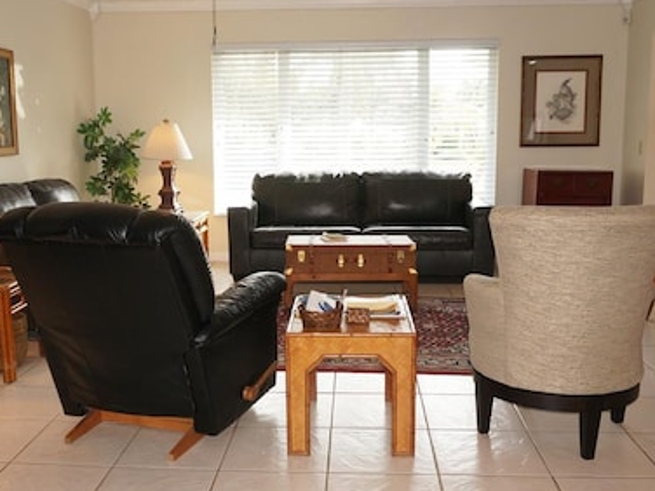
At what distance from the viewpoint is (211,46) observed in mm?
7208

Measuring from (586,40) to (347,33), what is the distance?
2.25 m

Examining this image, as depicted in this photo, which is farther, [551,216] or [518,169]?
[518,169]

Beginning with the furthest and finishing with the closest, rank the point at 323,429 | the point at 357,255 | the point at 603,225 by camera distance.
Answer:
the point at 357,255
the point at 323,429
the point at 603,225

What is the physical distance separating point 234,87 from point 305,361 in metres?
4.82

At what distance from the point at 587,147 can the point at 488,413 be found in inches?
185

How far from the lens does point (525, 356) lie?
9.89ft

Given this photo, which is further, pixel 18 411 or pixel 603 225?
pixel 18 411

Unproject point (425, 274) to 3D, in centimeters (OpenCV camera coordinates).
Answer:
(80, 24, 611)

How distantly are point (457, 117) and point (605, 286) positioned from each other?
4.68 metres

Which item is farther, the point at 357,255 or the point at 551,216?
the point at 357,255

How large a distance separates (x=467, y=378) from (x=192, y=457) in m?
1.65

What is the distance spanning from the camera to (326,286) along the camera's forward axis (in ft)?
19.5

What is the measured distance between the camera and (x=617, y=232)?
2745 millimetres

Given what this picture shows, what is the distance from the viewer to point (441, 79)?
7.24 metres

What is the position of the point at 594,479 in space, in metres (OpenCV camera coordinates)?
(1.03, 0.90, 2.89)

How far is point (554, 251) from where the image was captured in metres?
2.80

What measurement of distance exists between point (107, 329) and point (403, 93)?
507cm

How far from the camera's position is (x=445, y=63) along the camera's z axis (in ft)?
23.7

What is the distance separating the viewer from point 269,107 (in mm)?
7317

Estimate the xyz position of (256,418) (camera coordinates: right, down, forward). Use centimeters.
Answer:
(-33, 82, 346)

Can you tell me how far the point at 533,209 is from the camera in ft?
9.18

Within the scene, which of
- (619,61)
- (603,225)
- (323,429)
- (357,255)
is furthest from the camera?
(619,61)
